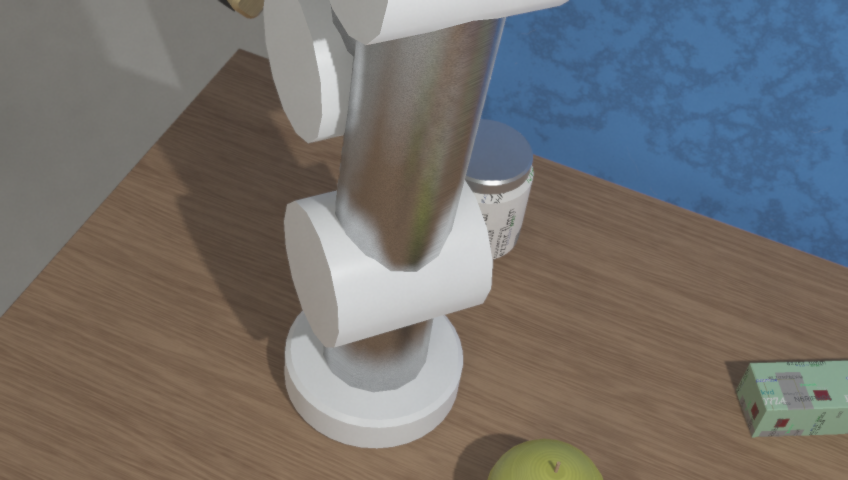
### What is the distance between the camera and the point at x=169, y=437 in centimeters? Digits only.
85.7

### What is the distance between the camera and the point at x=127, y=4 in centimeters? Digits only.
217.5

### What is the distance between the camera and the point at x=490, y=47 in centimeters? Digits only.
62.3

### What is the distance between the camera and the point at x=360, y=347 in centimeters? Digits only.
82.4

### What is the distance between the camera and the point at x=395, y=335 in centimeters? Digits only.
81.3

### What is the distance between the camera and the point at x=195, y=29 in centimeters? Digits only.
214.6

